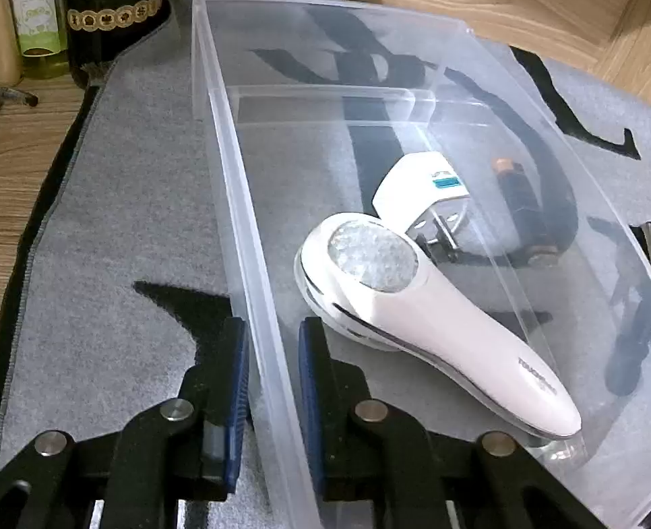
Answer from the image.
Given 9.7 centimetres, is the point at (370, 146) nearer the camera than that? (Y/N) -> N
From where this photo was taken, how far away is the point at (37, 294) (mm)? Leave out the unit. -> 147
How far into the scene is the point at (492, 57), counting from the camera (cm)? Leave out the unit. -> 19.6
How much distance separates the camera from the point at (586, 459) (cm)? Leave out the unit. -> 16.0
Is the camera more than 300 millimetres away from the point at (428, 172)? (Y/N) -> N
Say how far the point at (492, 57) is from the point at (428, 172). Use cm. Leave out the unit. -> 8.9
